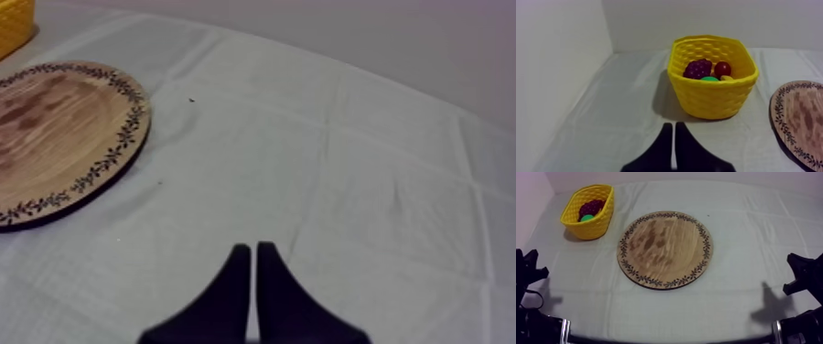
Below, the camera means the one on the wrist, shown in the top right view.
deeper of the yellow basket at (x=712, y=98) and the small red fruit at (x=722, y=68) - The small red fruit.
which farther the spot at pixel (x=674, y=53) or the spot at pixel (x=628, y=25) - The spot at pixel (x=628, y=25).
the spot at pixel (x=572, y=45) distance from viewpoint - 45.7 centimeters.
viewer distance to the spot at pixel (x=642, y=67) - 59.2 centimeters.
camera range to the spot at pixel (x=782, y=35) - 57.9 centimeters.
